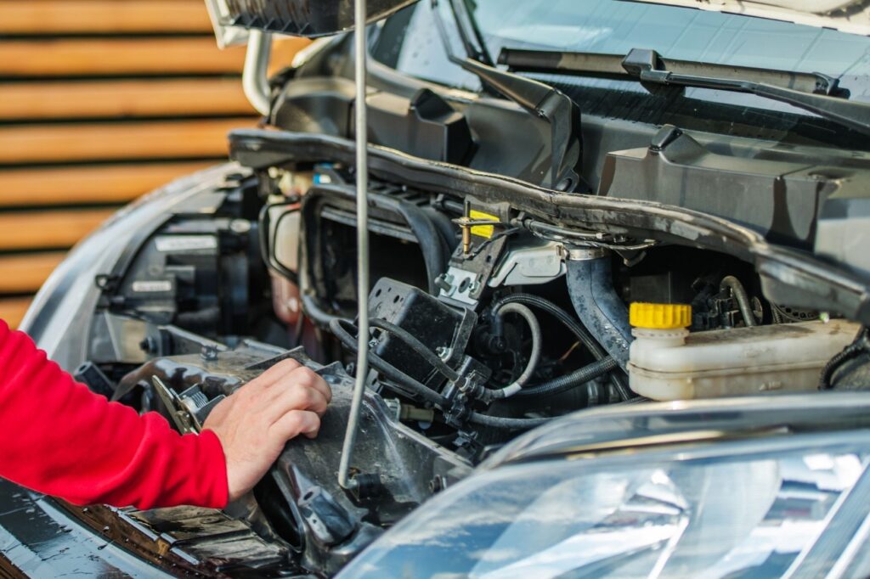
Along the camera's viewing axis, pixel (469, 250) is 6.3 ft out.
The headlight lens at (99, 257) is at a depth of 8.5 ft.
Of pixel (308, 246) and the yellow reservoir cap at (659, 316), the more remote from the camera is pixel (308, 246).
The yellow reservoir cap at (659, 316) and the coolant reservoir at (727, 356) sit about 0.3 ft from each other.
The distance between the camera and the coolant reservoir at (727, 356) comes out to 5.2 ft.
